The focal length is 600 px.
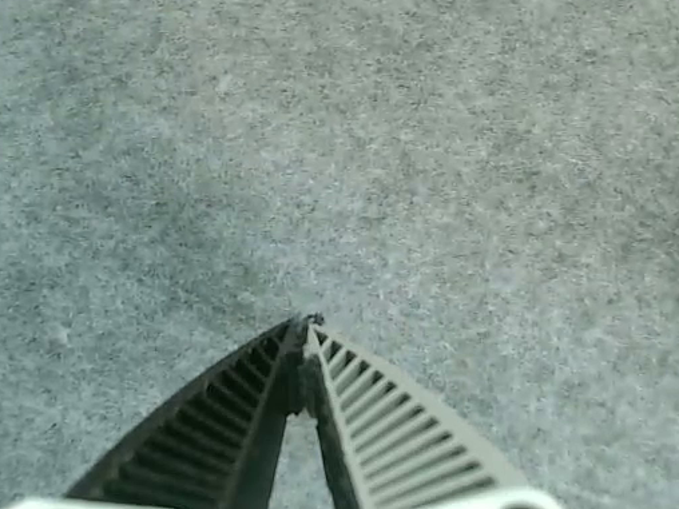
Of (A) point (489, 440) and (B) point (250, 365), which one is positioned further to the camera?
(A) point (489, 440)

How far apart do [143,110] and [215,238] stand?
0.06 metres

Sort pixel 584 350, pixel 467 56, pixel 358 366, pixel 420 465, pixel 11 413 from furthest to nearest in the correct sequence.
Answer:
pixel 467 56 > pixel 584 350 > pixel 11 413 > pixel 358 366 > pixel 420 465

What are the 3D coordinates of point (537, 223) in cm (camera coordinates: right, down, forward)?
(7.2, -1.1, 22.2)

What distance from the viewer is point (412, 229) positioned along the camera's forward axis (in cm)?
21.6

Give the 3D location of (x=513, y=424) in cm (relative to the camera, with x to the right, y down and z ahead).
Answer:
(5.5, 5.4, 19.4)

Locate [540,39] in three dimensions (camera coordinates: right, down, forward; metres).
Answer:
(0.084, -0.090, 0.254)

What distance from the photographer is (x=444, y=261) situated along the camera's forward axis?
0.21 meters

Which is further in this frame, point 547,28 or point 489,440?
point 547,28

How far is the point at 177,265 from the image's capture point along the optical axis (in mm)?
203

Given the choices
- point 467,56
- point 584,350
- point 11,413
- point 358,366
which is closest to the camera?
point 358,366

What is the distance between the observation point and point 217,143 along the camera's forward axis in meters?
0.22

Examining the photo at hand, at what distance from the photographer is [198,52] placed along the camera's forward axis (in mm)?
236

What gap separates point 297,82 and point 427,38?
5.9 cm

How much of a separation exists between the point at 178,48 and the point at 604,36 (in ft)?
0.58

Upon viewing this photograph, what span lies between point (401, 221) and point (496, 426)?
2.97 inches

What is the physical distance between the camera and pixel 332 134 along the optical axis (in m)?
0.23

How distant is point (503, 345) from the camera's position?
0.667ft

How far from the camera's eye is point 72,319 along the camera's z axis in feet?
0.63

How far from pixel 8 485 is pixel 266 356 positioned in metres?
0.11

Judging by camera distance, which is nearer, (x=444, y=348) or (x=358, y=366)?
(x=358, y=366)

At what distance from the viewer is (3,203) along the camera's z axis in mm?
205

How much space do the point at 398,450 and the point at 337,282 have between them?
4.52 inches
